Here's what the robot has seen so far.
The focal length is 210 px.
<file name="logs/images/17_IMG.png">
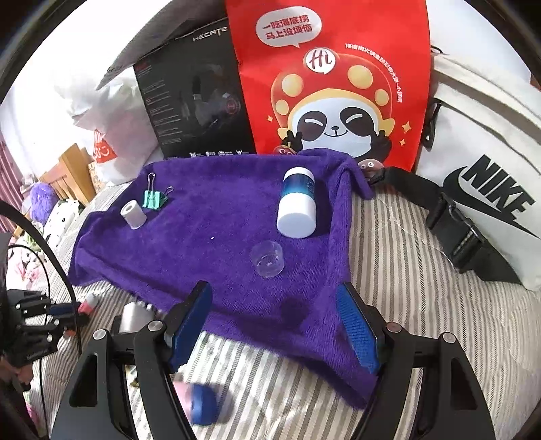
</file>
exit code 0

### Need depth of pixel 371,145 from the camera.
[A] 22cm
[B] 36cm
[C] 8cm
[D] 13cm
A

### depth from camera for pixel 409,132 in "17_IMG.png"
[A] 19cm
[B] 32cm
A

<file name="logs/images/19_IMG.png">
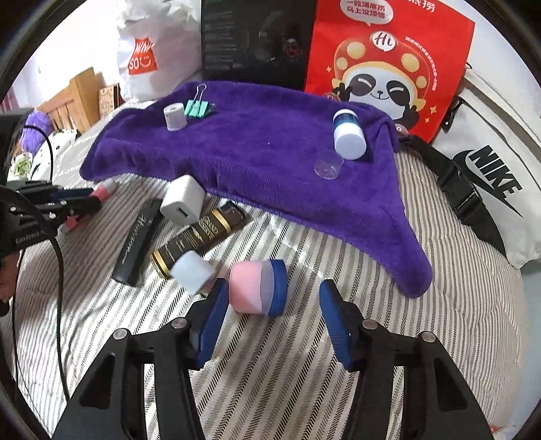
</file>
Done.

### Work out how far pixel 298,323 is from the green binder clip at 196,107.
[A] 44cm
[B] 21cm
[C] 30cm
C

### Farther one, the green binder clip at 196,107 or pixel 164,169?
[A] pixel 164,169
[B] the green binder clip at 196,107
B

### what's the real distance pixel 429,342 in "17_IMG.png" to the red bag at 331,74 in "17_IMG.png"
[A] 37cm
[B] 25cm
B

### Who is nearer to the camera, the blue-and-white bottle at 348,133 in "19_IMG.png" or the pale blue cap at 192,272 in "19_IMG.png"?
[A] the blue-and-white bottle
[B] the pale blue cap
B

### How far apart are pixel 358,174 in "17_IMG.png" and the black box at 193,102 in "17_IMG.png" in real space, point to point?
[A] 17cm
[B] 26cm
B

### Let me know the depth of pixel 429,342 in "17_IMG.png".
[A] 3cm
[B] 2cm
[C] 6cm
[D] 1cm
C

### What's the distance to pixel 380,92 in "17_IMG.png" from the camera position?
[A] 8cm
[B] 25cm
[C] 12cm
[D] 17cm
D

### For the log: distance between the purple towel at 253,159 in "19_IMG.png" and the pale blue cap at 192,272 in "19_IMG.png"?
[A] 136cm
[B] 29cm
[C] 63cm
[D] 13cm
D

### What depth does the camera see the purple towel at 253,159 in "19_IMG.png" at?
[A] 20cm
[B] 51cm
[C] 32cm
A

